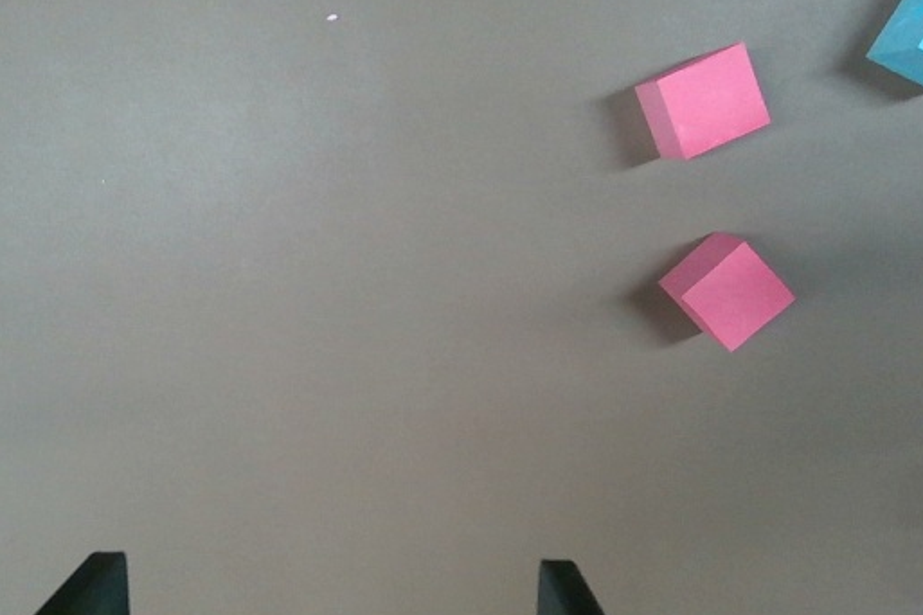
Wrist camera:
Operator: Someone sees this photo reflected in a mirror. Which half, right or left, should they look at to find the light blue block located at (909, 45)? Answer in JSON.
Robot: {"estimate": "left"}
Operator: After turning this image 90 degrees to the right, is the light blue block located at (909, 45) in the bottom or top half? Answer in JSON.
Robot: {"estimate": "bottom"}
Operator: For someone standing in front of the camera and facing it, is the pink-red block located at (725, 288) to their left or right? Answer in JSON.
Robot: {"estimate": "left"}
